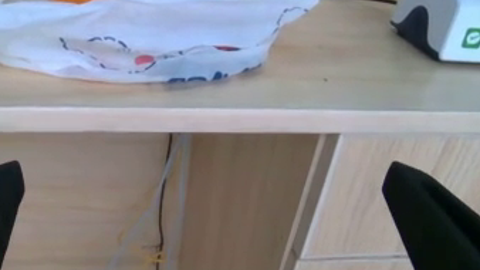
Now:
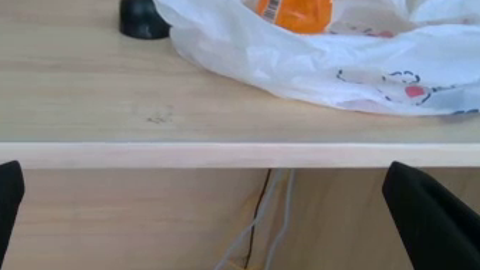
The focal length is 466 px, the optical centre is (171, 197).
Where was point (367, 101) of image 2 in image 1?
[77, 68]
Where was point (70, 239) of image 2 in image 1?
out of view
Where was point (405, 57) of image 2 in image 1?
[110, 23]
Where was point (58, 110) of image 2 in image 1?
out of view
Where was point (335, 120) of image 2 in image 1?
[50, 87]
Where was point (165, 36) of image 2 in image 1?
out of view
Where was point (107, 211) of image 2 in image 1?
hidden
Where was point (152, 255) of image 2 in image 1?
[64, 242]
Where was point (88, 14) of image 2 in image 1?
out of view
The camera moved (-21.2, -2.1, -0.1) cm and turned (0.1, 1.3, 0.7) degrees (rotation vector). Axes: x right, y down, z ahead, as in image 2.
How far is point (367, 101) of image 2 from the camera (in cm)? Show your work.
Match in image 1: (77, 68)
Lens distortion: small
With the camera's turn undone = (77, 68) rotated by (-0.1, -1.3, -0.7) degrees = (64, 69)
Disparity in x = 64 - 367 = -303 px
Pixels from centre = 64 - 171 = -107 px
Depth = (focal length × move right - pixels from centre × move ahead) / disparity = (466 × (-21.2) - (-107) × (-0.1)) / (-303) = (-9879.2 - 10.7) / (-303) = -9889.9 / (-303) = 32.6 cm
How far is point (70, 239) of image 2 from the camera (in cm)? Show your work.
Match in image 1: out of view, so can't triangulate
Depth ≈ 94.9 cm
